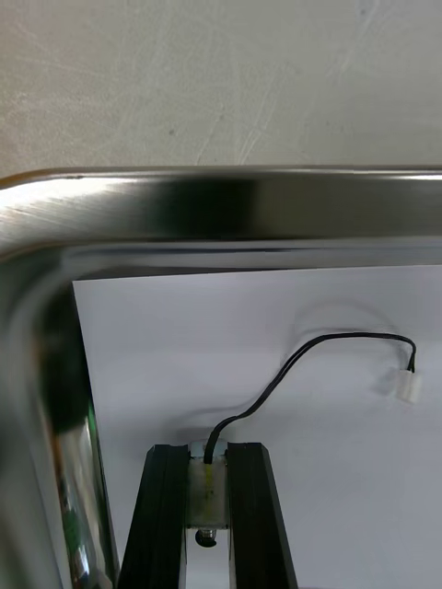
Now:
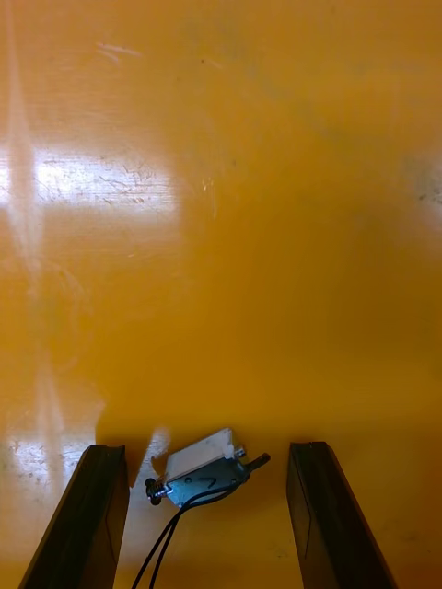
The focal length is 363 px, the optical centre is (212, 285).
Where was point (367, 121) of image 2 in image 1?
out of view
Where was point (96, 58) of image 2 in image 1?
out of view
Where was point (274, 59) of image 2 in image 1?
out of view
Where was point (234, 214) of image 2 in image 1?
out of view
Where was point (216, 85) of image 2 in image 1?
out of view
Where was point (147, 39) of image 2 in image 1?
out of view
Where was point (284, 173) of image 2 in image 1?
out of view
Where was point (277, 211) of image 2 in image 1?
out of view
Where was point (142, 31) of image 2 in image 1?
out of view
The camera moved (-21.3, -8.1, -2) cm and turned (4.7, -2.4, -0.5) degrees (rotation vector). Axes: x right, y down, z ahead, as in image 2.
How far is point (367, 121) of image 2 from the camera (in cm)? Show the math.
In image 1: out of view, so can't triangulate
Estimated depth ~ 8.3 cm
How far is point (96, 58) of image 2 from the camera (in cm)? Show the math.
In image 1: out of view, so can't triangulate
Estimated depth ~ 8.0 cm
